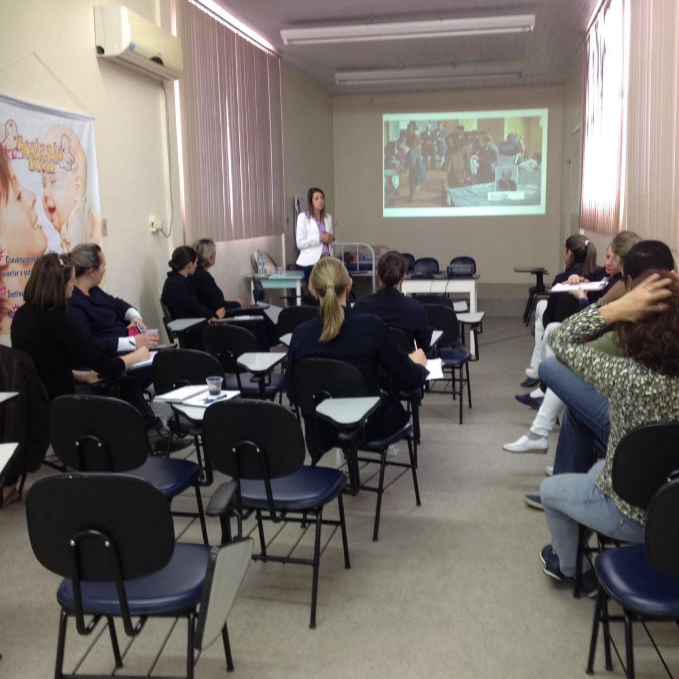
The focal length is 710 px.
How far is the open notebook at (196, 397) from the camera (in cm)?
265.8
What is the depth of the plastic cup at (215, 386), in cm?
270.1
